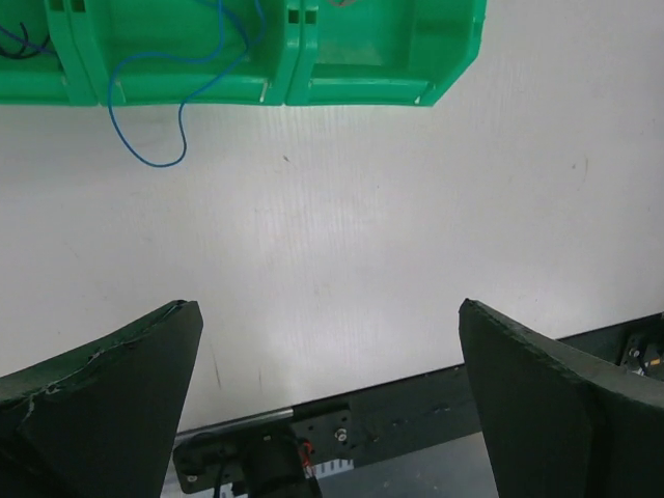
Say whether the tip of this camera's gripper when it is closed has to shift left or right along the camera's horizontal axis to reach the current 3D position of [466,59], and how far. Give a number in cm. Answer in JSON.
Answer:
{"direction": "right", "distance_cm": 9.1}

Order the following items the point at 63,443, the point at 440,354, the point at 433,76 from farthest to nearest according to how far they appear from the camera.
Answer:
1. the point at 440,354
2. the point at 433,76
3. the point at 63,443

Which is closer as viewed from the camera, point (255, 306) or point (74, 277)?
point (74, 277)

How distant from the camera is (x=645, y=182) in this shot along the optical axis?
1.673 feet

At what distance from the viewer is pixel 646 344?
0.631 meters

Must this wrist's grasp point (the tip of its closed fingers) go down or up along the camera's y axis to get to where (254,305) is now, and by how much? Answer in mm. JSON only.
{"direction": "down", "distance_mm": 35}

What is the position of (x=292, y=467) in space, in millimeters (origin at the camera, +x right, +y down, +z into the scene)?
(-44, 234, 475)

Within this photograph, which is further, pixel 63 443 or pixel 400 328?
pixel 400 328

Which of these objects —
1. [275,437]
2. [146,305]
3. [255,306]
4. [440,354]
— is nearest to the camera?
[146,305]

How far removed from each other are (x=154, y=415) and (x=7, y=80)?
0.249 meters

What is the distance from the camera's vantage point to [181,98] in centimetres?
29.4

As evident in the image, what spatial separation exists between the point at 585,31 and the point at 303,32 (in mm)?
297

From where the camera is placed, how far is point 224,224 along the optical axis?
38.4 centimetres

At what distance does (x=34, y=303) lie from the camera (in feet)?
1.189

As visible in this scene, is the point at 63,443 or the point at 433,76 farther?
the point at 433,76

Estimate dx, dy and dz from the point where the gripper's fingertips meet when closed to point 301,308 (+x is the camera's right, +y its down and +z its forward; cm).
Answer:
(-3.0, 4.1, 30.2)

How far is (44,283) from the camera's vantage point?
35.7 centimetres

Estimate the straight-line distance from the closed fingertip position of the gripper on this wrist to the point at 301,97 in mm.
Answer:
205

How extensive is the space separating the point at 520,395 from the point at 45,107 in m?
0.343

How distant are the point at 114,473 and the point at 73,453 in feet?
0.058

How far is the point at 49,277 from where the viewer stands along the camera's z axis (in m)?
0.357

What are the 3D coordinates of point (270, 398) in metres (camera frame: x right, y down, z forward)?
(-0.069, 0.166, 0.492)

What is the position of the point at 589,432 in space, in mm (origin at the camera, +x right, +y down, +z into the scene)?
(42, 30, 72)

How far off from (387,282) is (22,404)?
41.7 cm

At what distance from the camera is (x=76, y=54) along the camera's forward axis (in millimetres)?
239

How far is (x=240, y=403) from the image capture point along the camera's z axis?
0.482m

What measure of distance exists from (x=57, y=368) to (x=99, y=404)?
0.034ft
